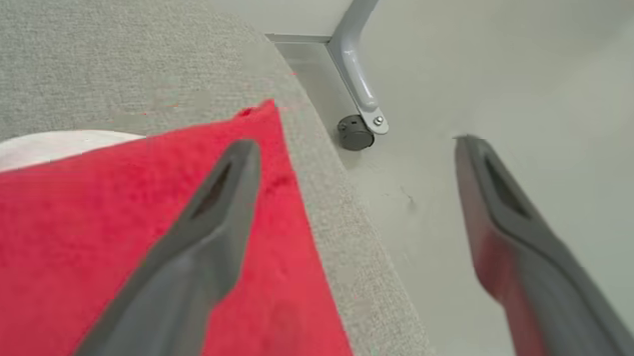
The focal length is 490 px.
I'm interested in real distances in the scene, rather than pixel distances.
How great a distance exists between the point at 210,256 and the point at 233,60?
0.766 ft

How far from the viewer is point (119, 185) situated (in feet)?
0.598

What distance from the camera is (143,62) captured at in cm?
26.6

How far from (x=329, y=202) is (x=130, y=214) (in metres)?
0.126

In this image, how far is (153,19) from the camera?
289 millimetres

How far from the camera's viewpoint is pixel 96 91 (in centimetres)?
24.2

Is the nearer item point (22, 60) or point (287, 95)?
point (22, 60)

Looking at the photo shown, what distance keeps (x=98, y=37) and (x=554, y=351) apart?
0.871ft

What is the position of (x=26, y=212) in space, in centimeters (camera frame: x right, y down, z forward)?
(-9.4, 1.1, 16.6)

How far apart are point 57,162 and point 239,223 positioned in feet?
0.383

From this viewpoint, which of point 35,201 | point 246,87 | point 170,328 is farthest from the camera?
point 246,87

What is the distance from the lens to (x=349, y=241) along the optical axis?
10.68 inches

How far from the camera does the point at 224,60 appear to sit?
29.6cm

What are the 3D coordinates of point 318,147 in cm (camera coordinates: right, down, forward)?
(0.1, -1.9, 29.8)

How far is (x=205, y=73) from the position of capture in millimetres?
282

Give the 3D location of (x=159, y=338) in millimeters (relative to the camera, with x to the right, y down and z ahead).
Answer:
(-21, 21, 70)

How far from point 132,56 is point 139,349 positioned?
0.752ft

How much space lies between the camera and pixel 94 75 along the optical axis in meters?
0.247

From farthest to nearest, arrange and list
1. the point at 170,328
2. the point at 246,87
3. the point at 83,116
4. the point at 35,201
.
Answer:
the point at 246,87 > the point at 83,116 > the point at 35,201 > the point at 170,328

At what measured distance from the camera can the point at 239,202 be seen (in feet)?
0.312

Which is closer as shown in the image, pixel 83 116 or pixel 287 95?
pixel 83 116

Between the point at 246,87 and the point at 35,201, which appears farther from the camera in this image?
the point at 246,87

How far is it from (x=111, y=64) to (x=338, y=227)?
0.147 meters
